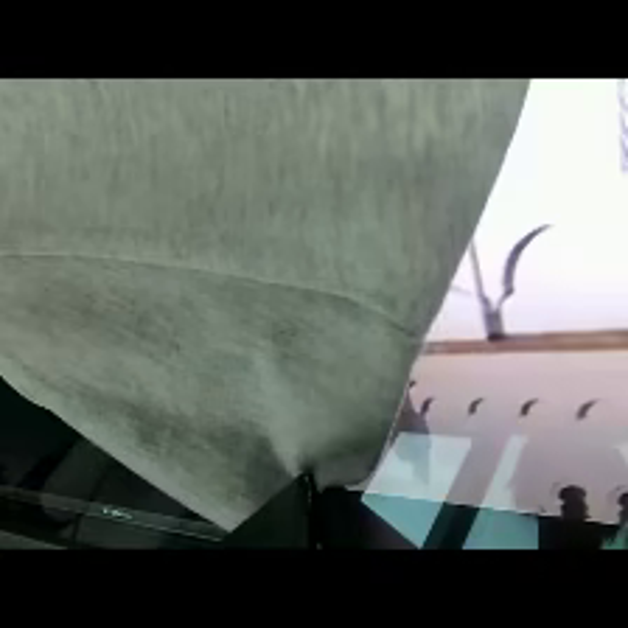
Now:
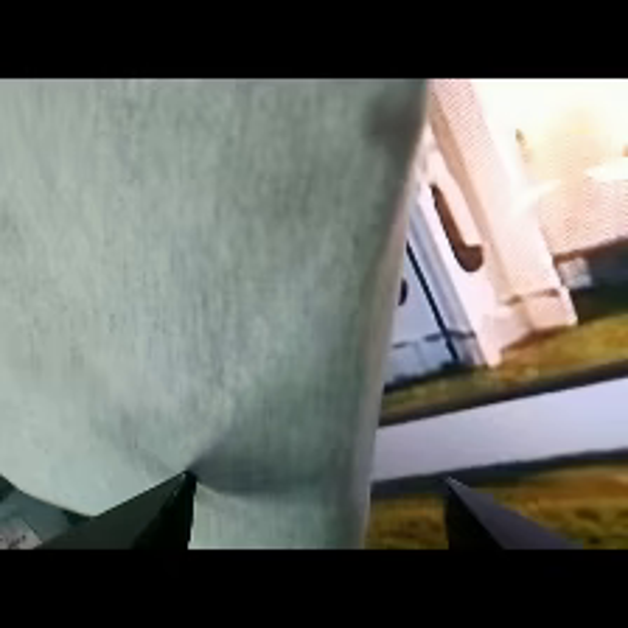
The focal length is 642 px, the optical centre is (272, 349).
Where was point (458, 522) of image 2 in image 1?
on the gripper
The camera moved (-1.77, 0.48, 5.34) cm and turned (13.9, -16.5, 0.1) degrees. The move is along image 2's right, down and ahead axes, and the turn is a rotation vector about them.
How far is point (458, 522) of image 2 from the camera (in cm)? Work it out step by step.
Same point in image 1: it moves with the camera, so can't triangulate
Depth ≈ 17.6 cm
